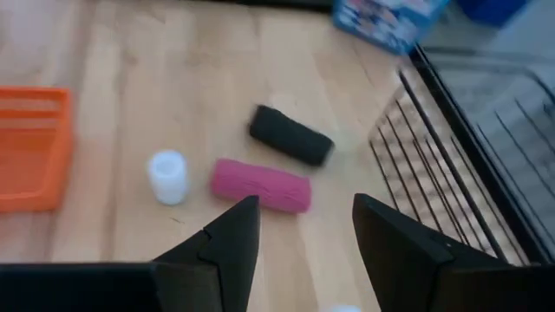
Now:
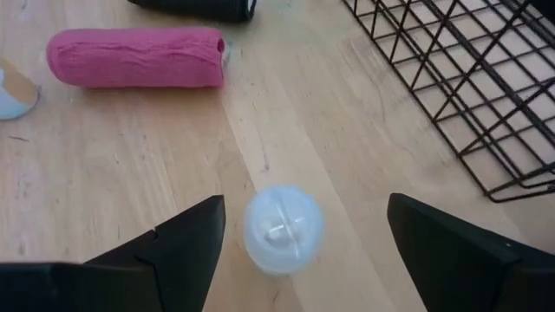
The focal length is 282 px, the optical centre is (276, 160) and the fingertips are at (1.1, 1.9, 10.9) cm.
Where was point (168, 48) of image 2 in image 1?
[284, 193]
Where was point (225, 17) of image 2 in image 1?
[308, 162]
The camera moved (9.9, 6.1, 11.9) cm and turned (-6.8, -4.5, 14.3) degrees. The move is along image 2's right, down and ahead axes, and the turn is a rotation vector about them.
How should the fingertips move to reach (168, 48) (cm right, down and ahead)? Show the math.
Same point in image 1: (284, 193)
Lens distortion: small
Corrected for the turn = (284, 193) rotated by (6.8, 4.5, -14.3) degrees = (310, 154)
Shift in x = 310 - 168 = 142 px
Pixels from centre = 310 - 276 = 34 px
Depth = (focal length · move right - pixels from centre · move ahead) / shift = (282 · 9.9 - 34 · 11.9) / 142 = (2791.8 - 404.6) / 142 = 2387.2 / 142 = 16.8 cm
Right of the camera = (x - centre x) · depth / focal length = (168 - 276) · 16.8 / 282 = -6.4 cm
Down from the camera = (y - centre y) · depth / focal length = (48 - 160) · 16.8 / 282 = -6.7 cm
Offset = (right, down, depth) - fingertips = (-6.4, -6.7, 16.8) - (1.1, 1.9, 10.9) = (-7.5, -8.6, 5.9) cm
Between the fingers? no
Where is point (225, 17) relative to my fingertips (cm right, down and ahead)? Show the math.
Same point in image 1: (308, 162)
Lens distortion: small
Corrected for the turn = (308, 162) rotated by (6.8, 4.5, -14.3) degrees = (326, 118)
Shift in x = 326 - 225 = 101 px
Pixels from centre = 326 - 276 = 50 px
Depth = (focal length · move right - pixels from centre · move ahead) / shift = (282 · 9.9 - 50 · 11.9) / 101 = (2791.8 - 595) / 101 = 2196.8 / 101 = 21.8 cm
Right of the camera = (x - centre x) · depth / focal length = (225 - 276) · 21.8 / 282 = -3.9 cm
Down from the camera = (y - centre y) · depth / focal length = (17 - 160) · 21.8 / 282 = -11.1 cm
Offset = (right, down, depth) - fingertips = (-3.9, -11.1, 21.8) - (1.1, 1.9, 10.9) = (-5.0, -13.0, 10.9) cm
Between the fingers? no
